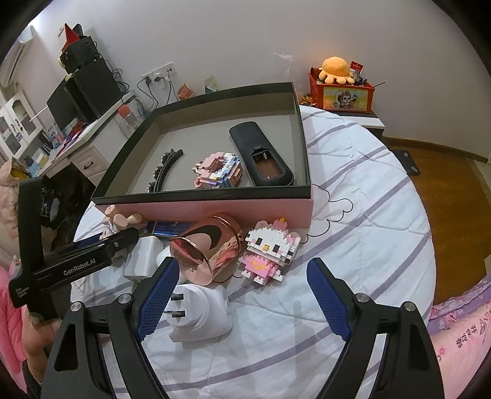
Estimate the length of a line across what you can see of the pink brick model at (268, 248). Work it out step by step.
Real span ≈ 5.9 cm
Opposite edges: (253, 279), (283, 219)
Span in the image = √((283 − 253)² + (279 − 219)²) = 67 px
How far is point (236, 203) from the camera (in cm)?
16.2
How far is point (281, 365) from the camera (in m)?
0.111
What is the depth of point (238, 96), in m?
0.293
